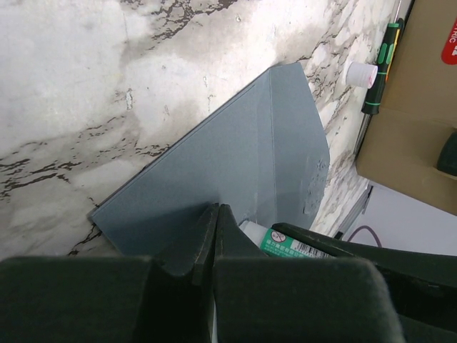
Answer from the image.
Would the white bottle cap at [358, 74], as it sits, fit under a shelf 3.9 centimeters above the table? Yes
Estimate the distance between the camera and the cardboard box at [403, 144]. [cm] 37.2 centimeters
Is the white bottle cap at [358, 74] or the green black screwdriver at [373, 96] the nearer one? The white bottle cap
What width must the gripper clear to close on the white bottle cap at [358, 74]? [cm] 2.6 centimeters
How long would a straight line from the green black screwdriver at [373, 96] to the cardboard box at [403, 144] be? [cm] 9.1 centimeters
